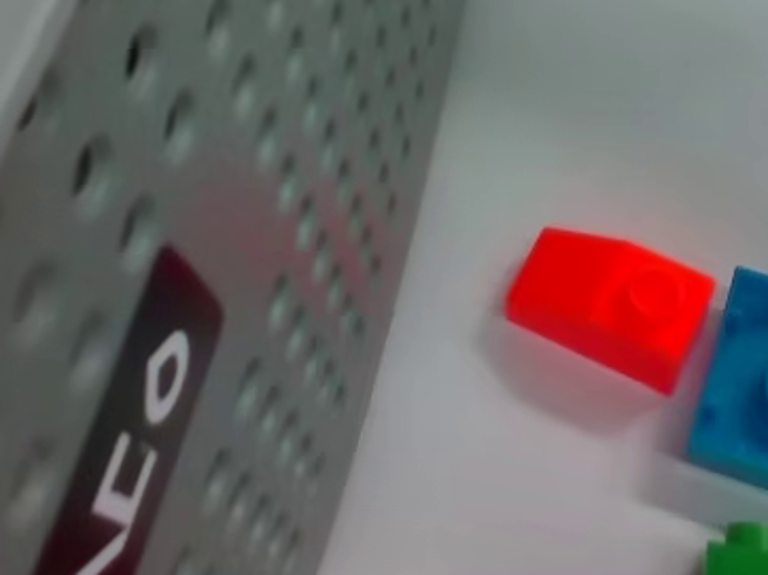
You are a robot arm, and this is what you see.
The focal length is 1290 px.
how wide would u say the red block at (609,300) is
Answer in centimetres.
roughly 2.1 cm
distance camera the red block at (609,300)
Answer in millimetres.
Close to 210 mm.
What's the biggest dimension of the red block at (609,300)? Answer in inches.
1.3 in, roughly.
